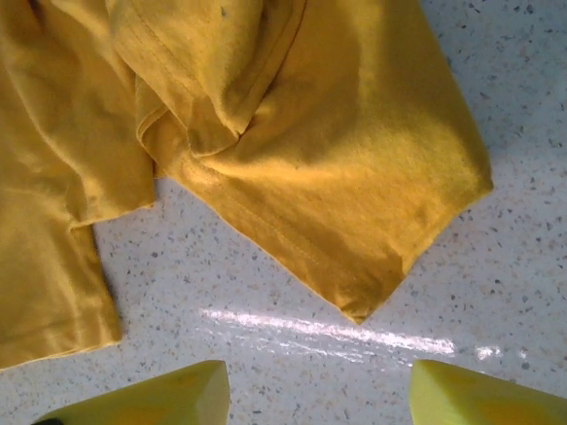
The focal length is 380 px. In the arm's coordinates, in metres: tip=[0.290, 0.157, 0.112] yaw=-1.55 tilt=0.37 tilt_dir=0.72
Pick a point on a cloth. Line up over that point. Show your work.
Cloth: pixel (314, 119)
Where the gripper would land: (365, 273)
Offset right in the image ≈ -0.023 m
Offset up in the image ≈ 0.071 m
Image right, in the arm's axes = (cos(yaw), sin(yaw)) = (cos(-1.55), sin(-1.55)) = (0.021, -1.000)
Image up, in the arm's axes = (-sin(yaw), cos(yaw)) = (1.000, 0.021)
Move = offset right × image right + offset up × image up = -0.023 × (0.021, -1.000) + 0.071 × (1.000, 0.021) = (0.071, 0.024) m
Target = tip + move = (0.290, 0.157) + (0.071, 0.024) = (0.361, 0.181) m
Distance to move = √(0.071² + 0.024²) = 0.075 m
Lined up already (within 0.02 m)? 0.075 ≥ 0.02, so no
